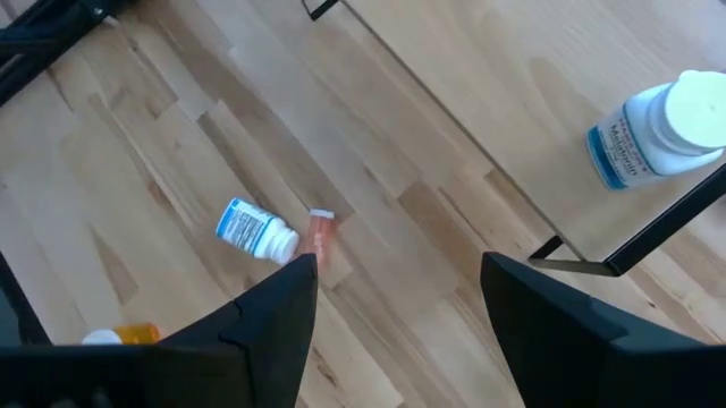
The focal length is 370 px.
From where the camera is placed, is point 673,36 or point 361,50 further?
point 361,50

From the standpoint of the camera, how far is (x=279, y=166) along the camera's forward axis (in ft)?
1.483

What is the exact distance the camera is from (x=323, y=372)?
16.06 inches

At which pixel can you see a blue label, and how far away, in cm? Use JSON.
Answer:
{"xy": [657, 129], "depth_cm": 18.8}

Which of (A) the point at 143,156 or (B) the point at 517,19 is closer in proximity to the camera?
(B) the point at 517,19

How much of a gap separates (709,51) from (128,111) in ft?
2.017

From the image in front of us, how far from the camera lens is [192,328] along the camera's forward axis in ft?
0.207

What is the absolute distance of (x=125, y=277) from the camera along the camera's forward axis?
1.503ft

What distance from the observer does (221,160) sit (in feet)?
1.522

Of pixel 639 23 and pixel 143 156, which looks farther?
pixel 143 156

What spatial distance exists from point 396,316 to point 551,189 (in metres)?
0.222

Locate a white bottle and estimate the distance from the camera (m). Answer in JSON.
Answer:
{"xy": [255, 230], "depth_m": 0.402}

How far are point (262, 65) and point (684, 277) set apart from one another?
53.8 cm

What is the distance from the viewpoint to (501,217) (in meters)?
0.408

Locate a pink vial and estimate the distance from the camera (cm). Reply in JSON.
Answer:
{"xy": [321, 231], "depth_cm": 42.5}

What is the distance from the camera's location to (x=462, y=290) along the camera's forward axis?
0.401m

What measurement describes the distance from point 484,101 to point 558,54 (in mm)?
65

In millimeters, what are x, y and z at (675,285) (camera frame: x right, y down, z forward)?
(313, 82, 374)

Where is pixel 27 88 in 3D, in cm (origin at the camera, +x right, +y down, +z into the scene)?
(-49.1, -16.6, 52.2)

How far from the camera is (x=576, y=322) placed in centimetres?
6.6
